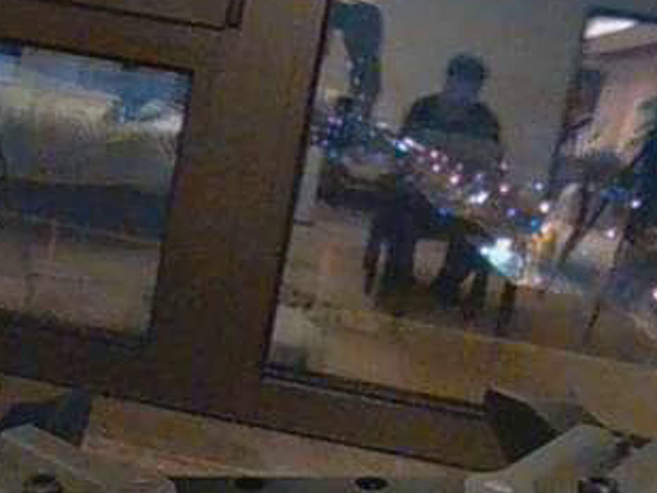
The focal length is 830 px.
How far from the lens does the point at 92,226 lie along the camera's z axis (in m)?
1.01

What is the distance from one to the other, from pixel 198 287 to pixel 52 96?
0.29 meters

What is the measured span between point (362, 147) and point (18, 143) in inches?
16.68

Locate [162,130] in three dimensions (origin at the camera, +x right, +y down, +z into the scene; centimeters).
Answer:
(-19.9, -13.9, 98.2)

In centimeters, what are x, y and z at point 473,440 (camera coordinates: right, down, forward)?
(16.4, 22.3, 98.4)

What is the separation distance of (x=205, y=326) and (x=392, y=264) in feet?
0.77

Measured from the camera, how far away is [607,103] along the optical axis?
96.1cm

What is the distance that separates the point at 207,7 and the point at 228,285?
325 mm

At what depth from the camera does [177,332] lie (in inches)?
39.42

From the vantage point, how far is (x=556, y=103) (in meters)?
0.96

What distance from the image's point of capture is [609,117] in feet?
3.16

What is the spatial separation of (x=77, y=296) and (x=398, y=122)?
1.476ft

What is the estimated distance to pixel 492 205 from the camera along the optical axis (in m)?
0.99

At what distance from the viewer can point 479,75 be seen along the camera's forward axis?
3.148ft

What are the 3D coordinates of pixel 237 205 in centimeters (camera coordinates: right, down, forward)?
(-10.8, -4.9, 97.2)

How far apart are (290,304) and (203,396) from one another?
15.4cm

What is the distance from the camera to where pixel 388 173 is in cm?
98.3

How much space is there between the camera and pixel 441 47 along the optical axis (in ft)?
3.13
